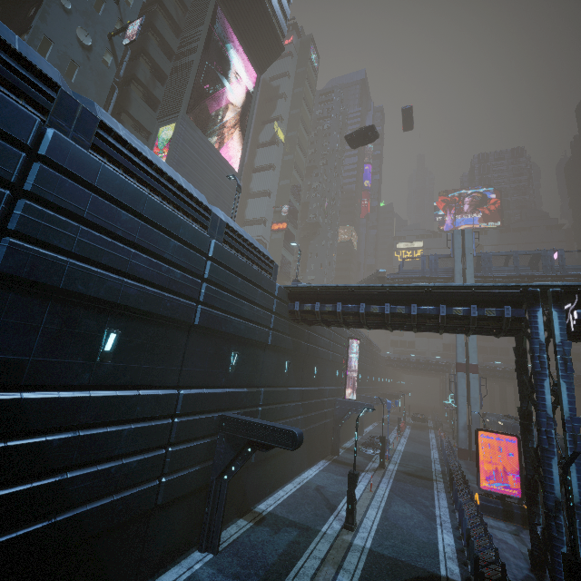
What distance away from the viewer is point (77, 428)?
295 inches

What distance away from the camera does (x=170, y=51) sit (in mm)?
28109

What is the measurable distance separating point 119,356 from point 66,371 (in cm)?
138

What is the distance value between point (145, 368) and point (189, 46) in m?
31.9

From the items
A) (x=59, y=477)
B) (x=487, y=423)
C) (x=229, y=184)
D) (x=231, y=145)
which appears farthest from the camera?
(x=487, y=423)

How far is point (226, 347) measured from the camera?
1311cm

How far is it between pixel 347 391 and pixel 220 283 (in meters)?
25.0

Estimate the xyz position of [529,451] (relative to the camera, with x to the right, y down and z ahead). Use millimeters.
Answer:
(11361, 7653, 13797)

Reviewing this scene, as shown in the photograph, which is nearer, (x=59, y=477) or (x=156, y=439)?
(x=59, y=477)

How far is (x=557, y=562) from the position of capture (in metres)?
10.7

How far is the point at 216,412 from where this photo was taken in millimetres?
12328

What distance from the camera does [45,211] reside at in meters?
6.69

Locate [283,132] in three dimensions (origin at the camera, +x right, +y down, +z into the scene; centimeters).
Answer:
(-145, -3365, 6206)

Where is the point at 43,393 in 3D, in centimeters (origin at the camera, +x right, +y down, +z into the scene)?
(-571, 238, 670)

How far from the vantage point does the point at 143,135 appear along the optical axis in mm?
25641

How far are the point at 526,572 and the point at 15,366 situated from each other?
20.2 meters

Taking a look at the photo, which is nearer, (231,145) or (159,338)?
(159,338)

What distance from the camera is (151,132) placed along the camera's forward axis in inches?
1014

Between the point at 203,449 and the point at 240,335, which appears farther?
the point at 240,335

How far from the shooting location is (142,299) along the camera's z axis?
29.5ft

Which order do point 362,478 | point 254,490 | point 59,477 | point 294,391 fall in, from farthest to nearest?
1. point 362,478
2. point 294,391
3. point 254,490
4. point 59,477

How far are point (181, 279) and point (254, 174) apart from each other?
177 feet

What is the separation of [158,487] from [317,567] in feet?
22.7
